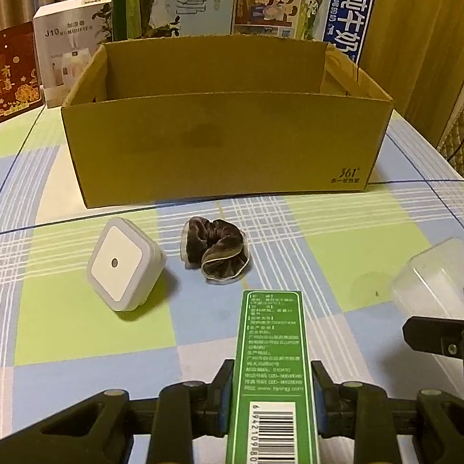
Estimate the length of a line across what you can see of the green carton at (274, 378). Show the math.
Physical size ≈ 2.8 cm
Endpoints: (232, 378), (311, 378)
Size in the image = 311 − 232 = 79 px
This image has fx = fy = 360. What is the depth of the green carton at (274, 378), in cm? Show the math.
Depth = focal length × physical size ÷ size in the image = 360 × 2.8 ÷ 79 = 12.8 cm
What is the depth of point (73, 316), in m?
0.28
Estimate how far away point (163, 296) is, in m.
0.31
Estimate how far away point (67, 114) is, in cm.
26.5
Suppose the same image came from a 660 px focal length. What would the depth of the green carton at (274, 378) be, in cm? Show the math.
Depth = focal length × physical size ÷ size in the image = 660 × 2.8 ÷ 79 = 23.4 cm
